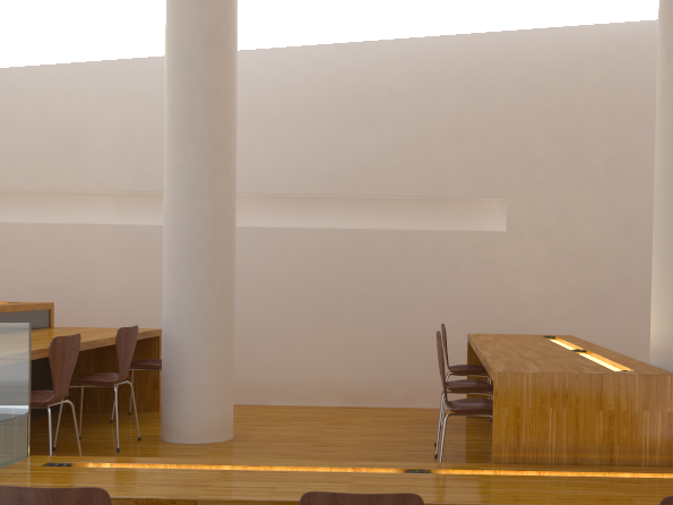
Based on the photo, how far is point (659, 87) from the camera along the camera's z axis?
4.63m

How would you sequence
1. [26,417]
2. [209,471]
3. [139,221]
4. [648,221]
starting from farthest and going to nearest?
1. [139,221]
2. [648,221]
3. [26,417]
4. [209,471]

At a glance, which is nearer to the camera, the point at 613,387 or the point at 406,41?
the point at 613,387

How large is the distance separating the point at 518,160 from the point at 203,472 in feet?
15.0

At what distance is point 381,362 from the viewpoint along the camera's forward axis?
776 cm

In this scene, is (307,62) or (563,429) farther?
(307,62)

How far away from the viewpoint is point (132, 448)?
18.9 feet

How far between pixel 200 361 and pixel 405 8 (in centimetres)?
349

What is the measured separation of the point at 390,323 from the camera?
7766mm

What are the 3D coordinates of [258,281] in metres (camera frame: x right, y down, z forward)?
(-0.60, 0.23, 7.87)

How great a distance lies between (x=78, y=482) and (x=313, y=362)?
4230 mm

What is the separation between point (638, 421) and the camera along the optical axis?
401 centimetres

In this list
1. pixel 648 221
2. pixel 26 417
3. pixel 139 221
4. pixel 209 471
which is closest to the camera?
pixel 209 471

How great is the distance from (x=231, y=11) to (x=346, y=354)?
9.35 ft

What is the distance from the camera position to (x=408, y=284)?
7.76m

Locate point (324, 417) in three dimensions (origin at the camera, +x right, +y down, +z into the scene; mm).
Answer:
(-89, 1177, 7153)

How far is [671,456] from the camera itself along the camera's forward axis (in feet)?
13.1

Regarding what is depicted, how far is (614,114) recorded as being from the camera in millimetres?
7651

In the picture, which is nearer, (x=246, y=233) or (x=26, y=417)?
(x=26, y=417)

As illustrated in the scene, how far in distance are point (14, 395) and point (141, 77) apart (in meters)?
4.24

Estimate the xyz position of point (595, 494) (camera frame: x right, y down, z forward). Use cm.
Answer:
(91, 85, 345)

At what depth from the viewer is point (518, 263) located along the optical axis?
25.2ft

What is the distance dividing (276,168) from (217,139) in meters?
1.85
